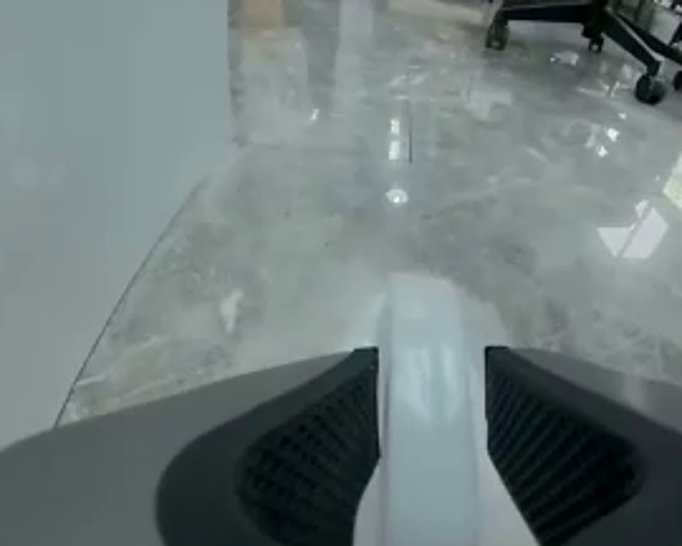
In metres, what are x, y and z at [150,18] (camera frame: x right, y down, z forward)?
(-0.114, -0.132, 0.179)

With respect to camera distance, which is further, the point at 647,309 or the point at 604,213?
the point at 604,213

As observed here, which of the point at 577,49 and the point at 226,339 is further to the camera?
the point at 577,49

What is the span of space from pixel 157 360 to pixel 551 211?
1.006ft

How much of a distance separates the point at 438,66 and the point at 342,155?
373 millimetres

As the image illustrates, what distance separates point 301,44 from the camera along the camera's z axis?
1.963ft

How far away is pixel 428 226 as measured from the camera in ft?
0.910

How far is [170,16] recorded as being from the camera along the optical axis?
19.5cm

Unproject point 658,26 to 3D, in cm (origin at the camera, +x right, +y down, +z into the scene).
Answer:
(246.1, -184.3, 189.6)

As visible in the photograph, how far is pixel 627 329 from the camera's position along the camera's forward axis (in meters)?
0.210

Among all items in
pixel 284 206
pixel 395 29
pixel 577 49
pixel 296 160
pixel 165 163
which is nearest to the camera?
pixel 165 163

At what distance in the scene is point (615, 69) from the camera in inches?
30.37

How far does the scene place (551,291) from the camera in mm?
234

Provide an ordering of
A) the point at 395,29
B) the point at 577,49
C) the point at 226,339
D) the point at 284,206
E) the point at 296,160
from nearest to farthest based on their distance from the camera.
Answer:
the point at 226,339
the point at 284,206
the point at 296,160
the point at 395,29
the point at 577,49

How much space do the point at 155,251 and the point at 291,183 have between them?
115 millimetres

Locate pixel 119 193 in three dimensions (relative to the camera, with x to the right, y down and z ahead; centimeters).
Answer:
(-12.2, -3.8, 20.2)

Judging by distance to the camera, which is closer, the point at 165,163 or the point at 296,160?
the point at 165,163

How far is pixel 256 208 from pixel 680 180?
0.494 m

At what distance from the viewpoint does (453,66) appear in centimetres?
58.3

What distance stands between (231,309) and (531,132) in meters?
0.401

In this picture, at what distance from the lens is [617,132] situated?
43.8 centimetres

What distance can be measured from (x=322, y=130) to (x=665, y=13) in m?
3.393

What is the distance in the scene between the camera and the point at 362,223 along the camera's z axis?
27.6 cm
